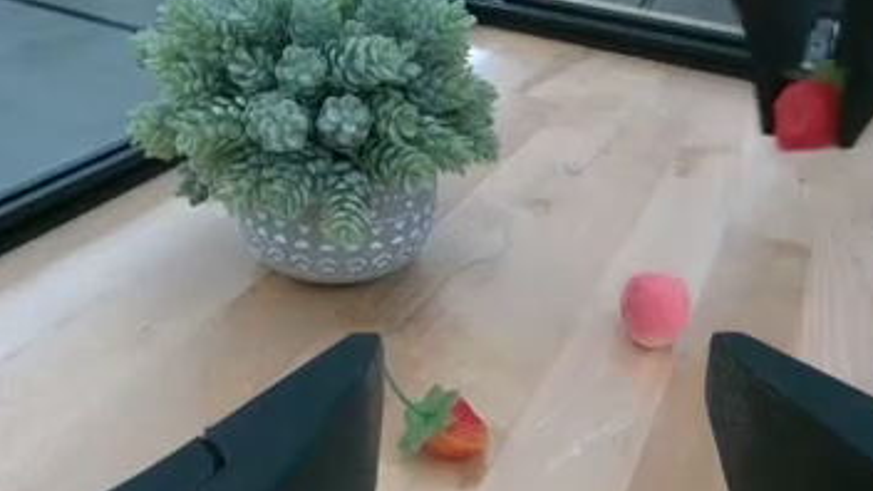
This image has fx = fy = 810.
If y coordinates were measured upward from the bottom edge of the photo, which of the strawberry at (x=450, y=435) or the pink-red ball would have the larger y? The pink-red ball
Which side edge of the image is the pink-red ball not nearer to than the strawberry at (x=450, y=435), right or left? Left
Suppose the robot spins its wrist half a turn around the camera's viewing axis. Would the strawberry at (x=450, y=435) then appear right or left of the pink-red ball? Right
